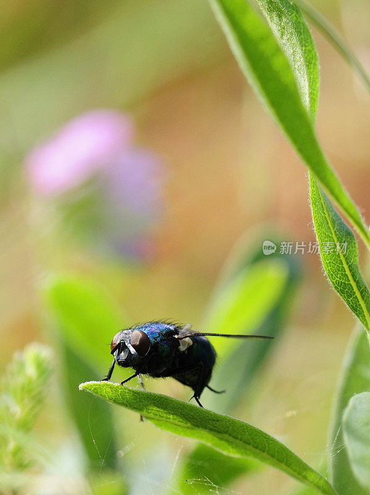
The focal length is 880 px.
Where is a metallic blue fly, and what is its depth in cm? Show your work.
Position in the image: (168, 353)
Opposite edges: (111, 347), (272, 337)
Size in the image = √((272 - 111)² + (347 - 337)²) = 161 px
Actual size ≈ 1.1 cm
Distance = focal length · actual size / size in the image = 880 · 1.1 / 161 = 6.0 cm
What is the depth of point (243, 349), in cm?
7.6
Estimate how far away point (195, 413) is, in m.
0.05
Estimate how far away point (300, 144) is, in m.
0.04
